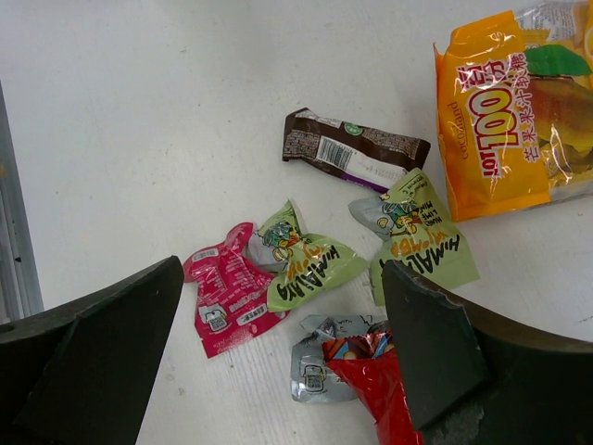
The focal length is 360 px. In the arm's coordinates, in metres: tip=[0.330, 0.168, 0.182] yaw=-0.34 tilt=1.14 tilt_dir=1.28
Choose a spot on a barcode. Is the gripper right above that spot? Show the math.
Barcode: at (332, 152)
Spot straight below the gripper: (305, 293)
Error right in the image: about 0.022 m
Error up in the image: about 0.119 m
Image right, in the arm's axes = (cos(yaw), sin(yaw)) = (cos(-0.34), sin(-0.34)) = (0.943, -0.333)
Image up, in the arm's axes = (-sin(yaw), cos(yaw)) = (0.333, 0.943)
Move = error right * image right + error up * image up = 0.022 * (0.943, -0.333) + 0.119 * (0.333, 0.943) = (0.060, 0.105) m
Target = tip + move = (0.330, 0.168) + (0.060, 0.105) = (0.390, 0.273) m
Distance to move = sqrt(0.060^2 + 0.105^2) = 0.121 m
Lined up (within 0.02 m)? 0.121 >= 0.02, so no
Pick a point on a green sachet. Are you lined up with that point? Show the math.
Green sachet: at (316, 263)
Spot straight below the gripper: (305, 293)
Error right in the image: about 0.008 m
Error up in the image: about 0.024 m
Image right, in the arm's axes = (cos(yaw), sin(yaw)) = (cos(-0.34), sin(-0.34)) = (0.943, -0.333)
Image up, in the arm's axes = (-sin(yaw), cos(yaw)) = (0.333, 0.943)
Move = error right * image right + error up * image up = 0.008 * (0.943, -0.333) + 0.024 * (0.333, 0.943) = (0.016, 0.020) m
Target = tip + move = (0.330, 0.168) + (0.016, 0.020) = (0.346, 0.188) m
Distance to move = sqrt(0.016^2 + 0.020^2) = 0.026 m
Lined up (within 0.02 m)? 0.026 >= 0.02, so no
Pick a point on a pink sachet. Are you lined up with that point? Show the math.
Pink sachet: at (233, 315)
Spot straight below the gripper: (305, 293)
Error right in the image: about -0.061 m
Error up in the image: about -0.019 m
Image right, in the arm's axes = (cos(yaw), sin(yaw)) = (cos(-0.34), sin(-0.34)) = (0.943, -0.333)
Image up, in the arm's axes = (-sin(yaw), cos(yaw)) = (0.333, 0.943)
Move = error right * image right + error up * image up = -0.061 * (0.943, -0.333) + (-0.019) * (0.333, 0.943) = (-0.064, 0.002) m
Target = tip + move = (0.330, 0.168) + (-0.064, 0.002) = (0.266, 0.170) m
Distance to move = sqrt((-0.064)^2 + 0.002^2) = 0.064 m
Lined up (within 0.02 m)? 0.064 >= 0.02, so no
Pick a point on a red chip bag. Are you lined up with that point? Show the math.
Red chip bag: at (375, 377)
Spot straight below the gripper: (305, 293)
Error right in the image: about 0.047 m
Error up in the image: about -0.055 m
Image right, in the arm's axes = (cos(yaw), sin(yaw)) = (cos(-0.34), sin(-0.34)) = (0.943, -0.333)
Image up, in the arm's axes = (-sin(yaw), cos(yaw)) = (0.333, 0.943)
Move = error right * image right + error up * image up = 0.047 * (0.943, -0.333) + (-0.055) * (0.333, 0.943) = (0.026, -0.068) m
Target = tip + move = (0.330, 0.168) + (0.026, -0.068) = (0.356, 0.100) m
Distance to move = sqrt(0.026^2 + (-0.068)^2) = 0.073 m
Lined up (within 0.02 m)? 0.073 >= 0.02, so no
